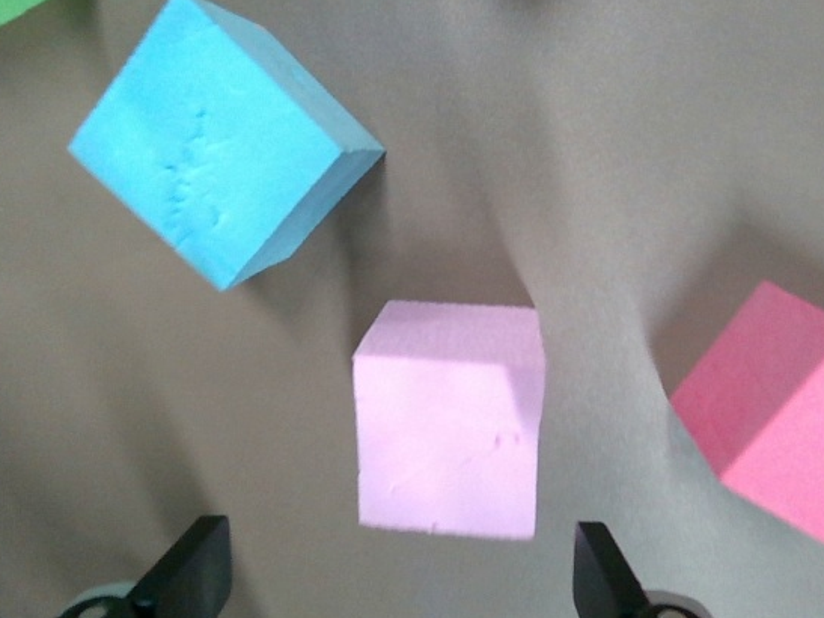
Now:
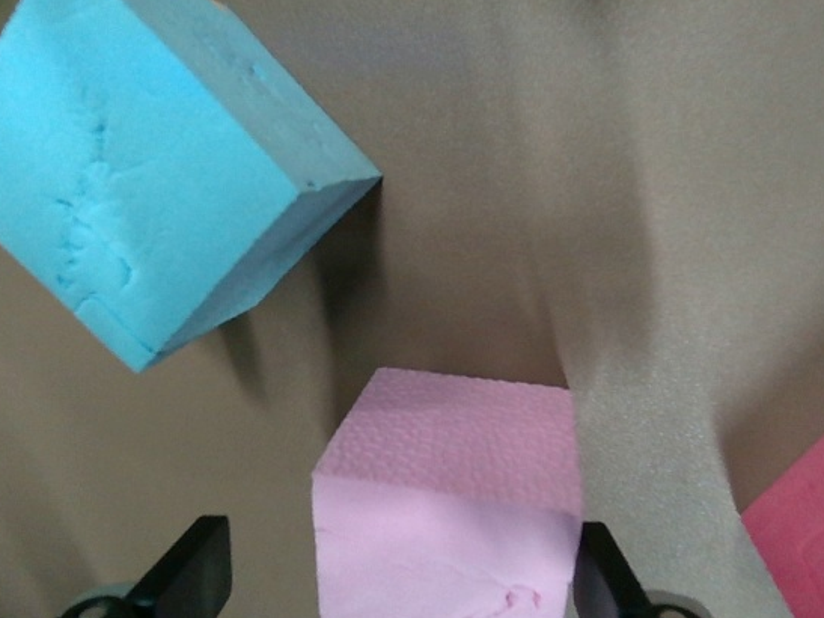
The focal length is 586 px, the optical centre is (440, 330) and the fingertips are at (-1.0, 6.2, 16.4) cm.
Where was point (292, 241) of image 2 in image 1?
[328, 195]
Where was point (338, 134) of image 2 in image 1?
[352, 120]
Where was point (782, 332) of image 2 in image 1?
[686, 253]
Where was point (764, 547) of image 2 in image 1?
[687, 419]
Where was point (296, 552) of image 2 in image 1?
[327, 444]
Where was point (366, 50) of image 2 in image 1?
[370, 57]
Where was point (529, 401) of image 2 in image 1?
[505, 316]
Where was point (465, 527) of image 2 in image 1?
[464, 388]
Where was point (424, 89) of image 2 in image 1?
[414, 84]
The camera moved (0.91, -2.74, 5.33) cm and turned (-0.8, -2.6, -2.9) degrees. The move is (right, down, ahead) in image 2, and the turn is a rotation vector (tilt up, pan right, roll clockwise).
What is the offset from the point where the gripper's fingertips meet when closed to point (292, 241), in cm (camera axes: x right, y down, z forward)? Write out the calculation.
In image 1: (328, 195)
Lens distortion: small
With the camera's turn undone = (328, 195) rotated by (0.8, 2.6, 2.9) degrees = (362, 183)
Parallax in x = 362 - 292 = 70 px
Pixels from centre = 362 - 440 = -78 px
Depth = (focal length * move right - pixels from centre * move ahead) / parallax = (586 * 0.91 - (-78) * 5.33) / 70 = (533.26 - (-415.74)) / 70 = 949 / 70 = 13.6 cm
Right of the camera = (x - centre x) * depth / focal length = (292 - 440) * 13.6 / 586 = -3.4 cm
Down from the camera = (y - centre y) * depth / focal length = (241 - 330) * 13.6 / 586 = -2.1 cm
Offset = (right, down, depth) - fingertips = (-3.4, -2.1, 13.6) - (-1.0, 6.2, 16.4) = (-2.4, -8.3, -2.8) cm
Would the fingertips close on that exact spot? no
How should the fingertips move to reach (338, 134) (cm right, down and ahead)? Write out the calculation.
In image 1: (352, 120)
Lens distortion: small
With the camera's turn undone = (352, 120) rotated by (0.8, 2.6, 2.9) degrees = (390, 108)
Parallax in x = 390 - 338 = 52 px
Pixels from centre = 390 - 440 = -50 px
Depth = (focal length * move right - pixels from centre * move ahead) / parallax = (586 * 0.91 - (-50) * 5.33) / 52 = (533.26 - (-266.5)) / 52 = 799.76 / 52 = 15.4 cm
Right of the camera = (x - centre x) * depth / focal length = (338 - 440) * 15.4 / 586 = -2.7 cm
Down from the camera = (y - centre y) * depth / focal length = (134 - 330) * 15.4 / 586 = -5.2 cm
Offset = (right, down, depth) - fingertips = (-2.7, -5.2, 15.4) - (-1.0, 6.2, 16.4) = (-1.7, -11.4, -1.0) cm
Would the fingertips close on that exact spot? no
